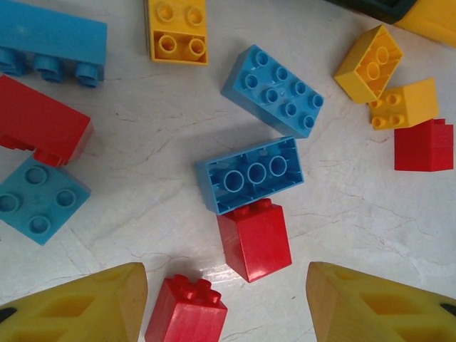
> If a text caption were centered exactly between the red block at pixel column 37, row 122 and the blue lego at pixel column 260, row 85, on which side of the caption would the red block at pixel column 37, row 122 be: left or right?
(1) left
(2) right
1
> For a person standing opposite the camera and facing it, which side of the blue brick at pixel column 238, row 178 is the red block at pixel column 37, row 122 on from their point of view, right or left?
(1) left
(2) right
2
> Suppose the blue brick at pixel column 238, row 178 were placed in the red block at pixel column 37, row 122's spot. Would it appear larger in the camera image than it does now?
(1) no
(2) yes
2
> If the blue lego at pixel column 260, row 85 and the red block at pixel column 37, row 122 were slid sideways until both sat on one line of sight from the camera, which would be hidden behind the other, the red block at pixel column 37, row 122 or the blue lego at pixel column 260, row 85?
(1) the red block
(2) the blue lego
2
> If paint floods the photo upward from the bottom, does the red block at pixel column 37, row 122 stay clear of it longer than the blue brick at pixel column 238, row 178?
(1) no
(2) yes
2
